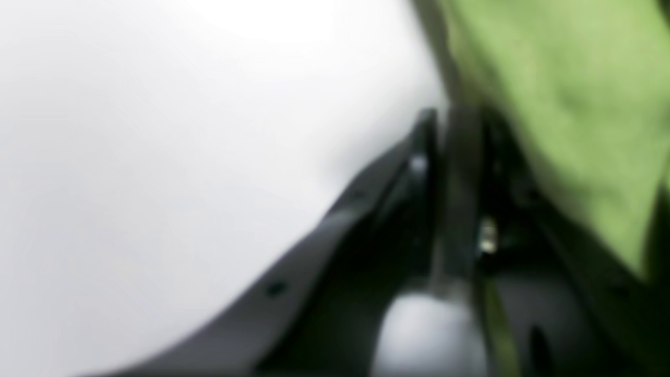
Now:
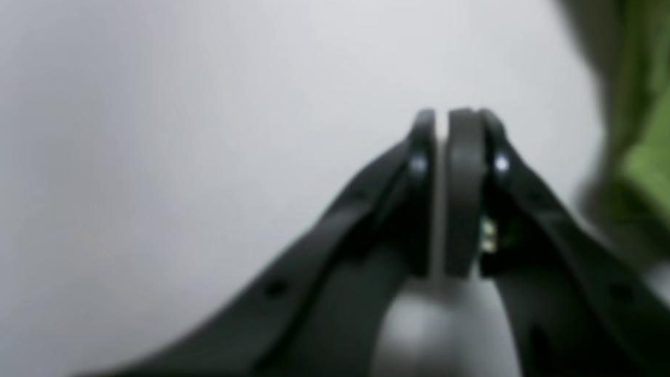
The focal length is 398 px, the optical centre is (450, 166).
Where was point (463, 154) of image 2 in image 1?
moved
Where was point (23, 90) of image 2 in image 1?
out of view
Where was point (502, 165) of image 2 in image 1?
on the gripper
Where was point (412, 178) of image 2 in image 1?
on the gripper
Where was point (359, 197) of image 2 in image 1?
on the gripper
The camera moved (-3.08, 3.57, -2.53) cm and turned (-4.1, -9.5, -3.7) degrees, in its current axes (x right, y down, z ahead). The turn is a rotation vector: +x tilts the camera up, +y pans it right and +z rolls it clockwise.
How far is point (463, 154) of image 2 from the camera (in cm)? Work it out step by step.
Same point in image 1: it moved, so can't triangulate
Depth by eye: about 9.2 cm
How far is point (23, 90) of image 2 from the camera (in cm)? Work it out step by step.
Same point in image 1: out of view, so can't triangulate
Depth by eye: about 9.9 cm
